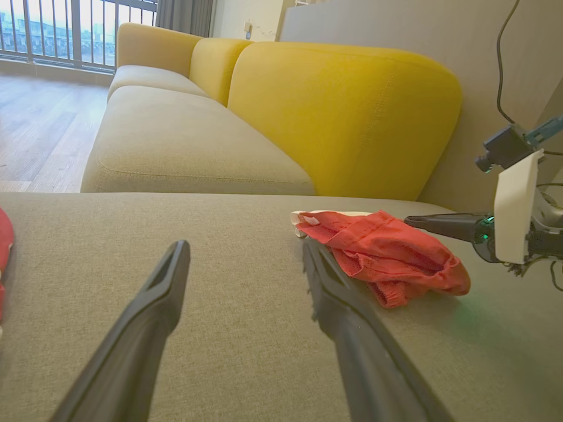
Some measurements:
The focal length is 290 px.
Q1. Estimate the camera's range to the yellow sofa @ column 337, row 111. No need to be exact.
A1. 80 centimetres

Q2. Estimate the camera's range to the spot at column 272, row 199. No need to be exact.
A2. 50 centimetres

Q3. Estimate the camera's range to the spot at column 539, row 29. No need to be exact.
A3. 68 centimetres

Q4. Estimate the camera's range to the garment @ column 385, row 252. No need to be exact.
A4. 30 centimetres

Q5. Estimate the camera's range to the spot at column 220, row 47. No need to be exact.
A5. 179 centimetres

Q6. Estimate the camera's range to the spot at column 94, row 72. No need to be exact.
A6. 307 centimetres

